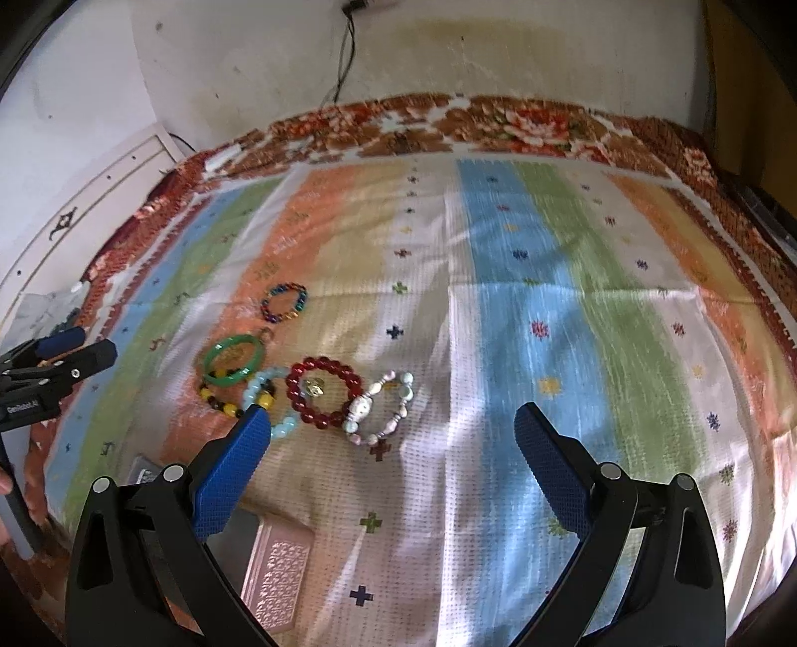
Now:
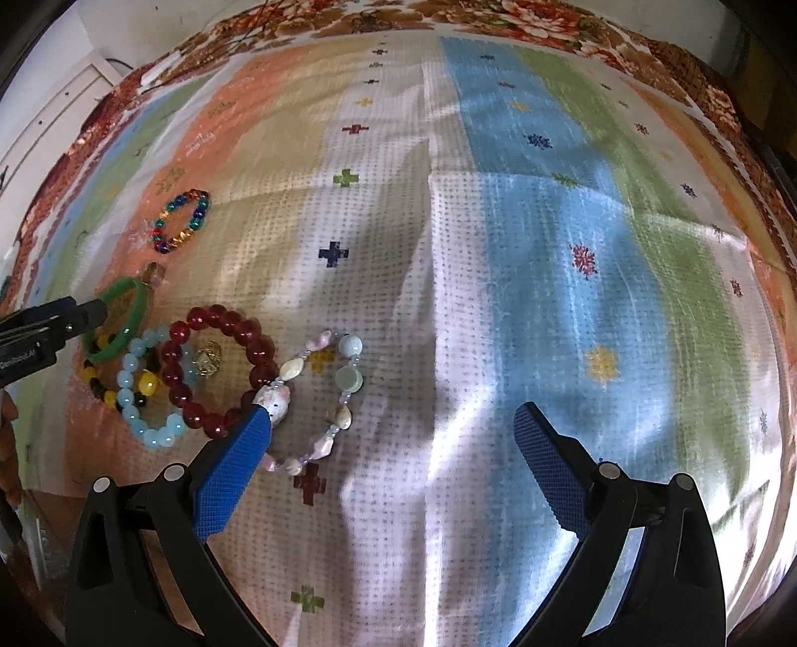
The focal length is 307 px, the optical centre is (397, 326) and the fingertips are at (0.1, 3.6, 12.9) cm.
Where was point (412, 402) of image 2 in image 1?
[438, 404]
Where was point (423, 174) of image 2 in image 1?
[444, 286]
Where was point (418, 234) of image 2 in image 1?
[442, 321]
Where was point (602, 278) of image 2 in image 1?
[552, 338]
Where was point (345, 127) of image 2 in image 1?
[396, 251]
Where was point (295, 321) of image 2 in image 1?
[373, 367]
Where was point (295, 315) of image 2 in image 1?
[373, 363]
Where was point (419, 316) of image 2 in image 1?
[442, 363]
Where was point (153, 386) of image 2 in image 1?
[269, 401]
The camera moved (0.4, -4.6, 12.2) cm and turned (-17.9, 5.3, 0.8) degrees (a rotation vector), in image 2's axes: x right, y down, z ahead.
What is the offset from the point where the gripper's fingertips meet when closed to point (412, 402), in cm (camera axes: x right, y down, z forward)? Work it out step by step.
Match in image 1: (438, 404)
Lens distortion: small
With the camera's turn undone = (438, 404) rotated by (17.9, -5.3, -0.8) degrees = (409, 306)
Parallax in y = 306 − 402 = -96 px
Pixels from centre = 306 − 326 = -20 px
Depth = (focal length × move down − pixels from centre × move ahead) ÷ parallax = (307 × (-4.6) − (-20) × 12.2) ÷ (-96) = (-1412.2 − (-244)) ÷ (-96) = -1168.2 ÷ (-96) = 12.2 cm
Right of the camera = (x − centre x) × depth ÷ focal length = (412 − 397) × 12.2 ÷ 307 = 0.6 cm
Down from the camera = (y − centre y) × depth ÷ focal length = (402 − 326) × 12.2 ÷ 307 = 3.0 cm
Offset = (right, down, depth) − fingertips = (0.6, 3.0, 12.2) − (0.1, 3.6, 12.9) = (0.5, -0.6, -0.7) cm
Between the fingers? yes
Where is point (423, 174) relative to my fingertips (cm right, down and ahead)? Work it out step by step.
Match in image 1: (444, 286)
Lens distortion: small
With the camera's turn undone = (444, 286) rotated by (17.9, -5.3, -0.8) degrees = (417, 181)
Parallax in y = 181 − 174 = 7 px, too small to triangulate
Depth by eye ≈ 17.3 cm
Right of the camera ≈ 1.6 cm
Down from the camera ≈ -9.4 cm
Offset = (right, down, depth) − fingertips = (1.6, -9.4, 17.3) − (0.1, 3.6, 12.9) = (1.5, -13.0, 4.4) cm
Between the fingers? no
